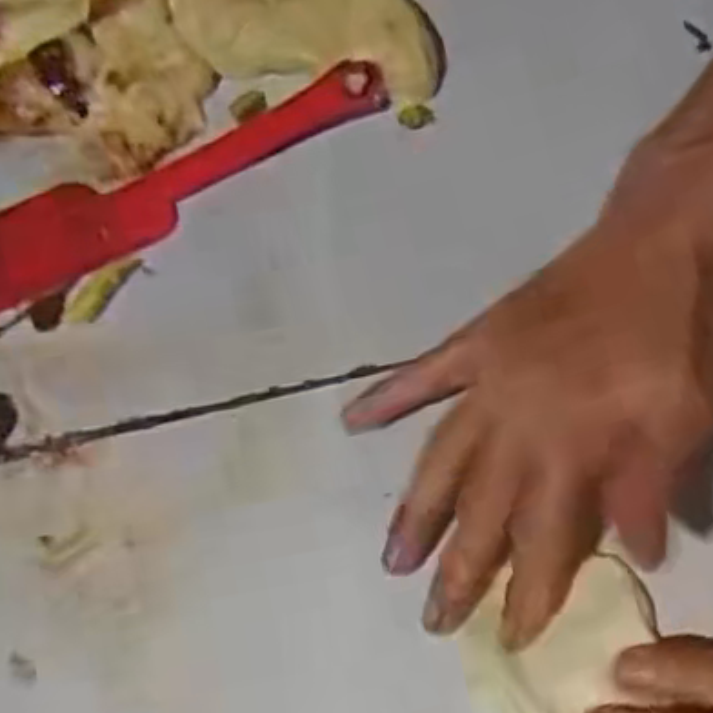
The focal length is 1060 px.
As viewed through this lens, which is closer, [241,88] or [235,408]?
[235,408]

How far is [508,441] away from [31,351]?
213mm

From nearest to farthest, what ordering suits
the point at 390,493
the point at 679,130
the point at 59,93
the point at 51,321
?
1. the point at 679,130
2. the point at 390,493
3. the point at 51,321
4. the point at 59,93

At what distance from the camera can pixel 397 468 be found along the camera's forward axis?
1.339ft

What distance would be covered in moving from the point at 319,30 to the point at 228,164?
3.11 inches

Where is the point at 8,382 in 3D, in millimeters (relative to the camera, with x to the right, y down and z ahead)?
(-138, 11, 457)

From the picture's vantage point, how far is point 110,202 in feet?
1.614

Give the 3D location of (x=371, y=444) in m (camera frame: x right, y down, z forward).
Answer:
(0.007, 0.034, 0.414)

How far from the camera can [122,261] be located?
0.468m

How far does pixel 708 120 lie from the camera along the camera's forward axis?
0.354 m

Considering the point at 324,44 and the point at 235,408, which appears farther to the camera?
the point at 324,44

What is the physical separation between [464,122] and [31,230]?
19.7 centimetres

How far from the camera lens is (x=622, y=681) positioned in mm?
346

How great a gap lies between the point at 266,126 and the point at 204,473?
6.41 inches

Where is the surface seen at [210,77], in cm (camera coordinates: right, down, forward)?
(-6.7, -13.2, 51.5)

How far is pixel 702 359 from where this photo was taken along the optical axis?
0.328 metres

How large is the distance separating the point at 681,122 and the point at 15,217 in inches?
11.67

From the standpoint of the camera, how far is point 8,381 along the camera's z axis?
1.498ft

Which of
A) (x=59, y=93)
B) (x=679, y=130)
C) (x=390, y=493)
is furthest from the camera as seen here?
(x=59, y=93)

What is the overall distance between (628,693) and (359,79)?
29.2 cm

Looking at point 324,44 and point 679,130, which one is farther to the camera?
point 324,44

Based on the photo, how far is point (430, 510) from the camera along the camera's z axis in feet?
1.230

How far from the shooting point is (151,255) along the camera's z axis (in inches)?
18.61
